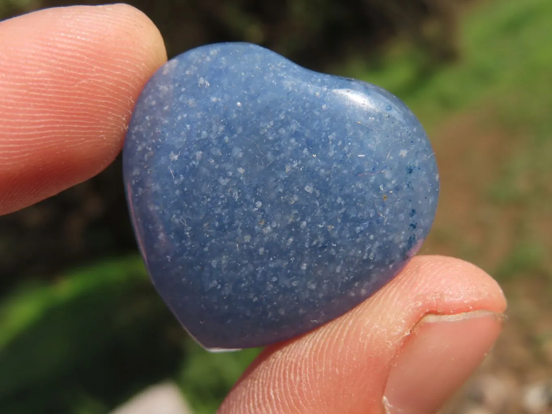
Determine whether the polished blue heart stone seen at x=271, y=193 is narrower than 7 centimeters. Yes.
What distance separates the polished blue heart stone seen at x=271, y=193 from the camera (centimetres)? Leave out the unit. 7.4
